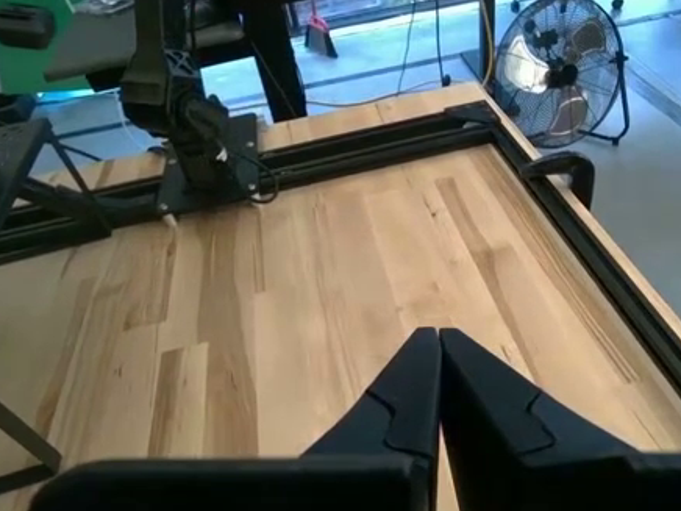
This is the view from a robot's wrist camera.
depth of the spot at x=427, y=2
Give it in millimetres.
Around 3442 millimetres.

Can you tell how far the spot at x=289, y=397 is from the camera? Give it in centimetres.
42 centimetres or so.

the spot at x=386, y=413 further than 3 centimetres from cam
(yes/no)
yes

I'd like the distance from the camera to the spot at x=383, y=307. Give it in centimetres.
That's 48 centimetres.

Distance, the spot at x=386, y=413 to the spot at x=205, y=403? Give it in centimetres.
Around 40 centimetres, point to point.

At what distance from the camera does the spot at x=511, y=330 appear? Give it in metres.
Depth: 0.43 metres.

